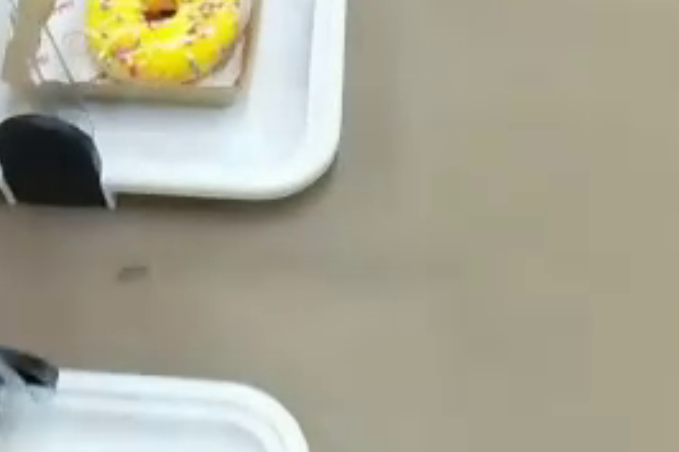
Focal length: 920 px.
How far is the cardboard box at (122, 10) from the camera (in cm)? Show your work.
Actual size ≈ 14.8 cm
Edges: (16, 10), (259, 10)
Apparent size = 259 − 16 = 243 px
Distance = focal length × actual size ÷ apparent size = 920 × 14.8 ÷ 243 = 56.0 cm
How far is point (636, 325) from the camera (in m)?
0.486
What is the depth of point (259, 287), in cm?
49.0
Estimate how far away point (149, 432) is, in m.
0.447
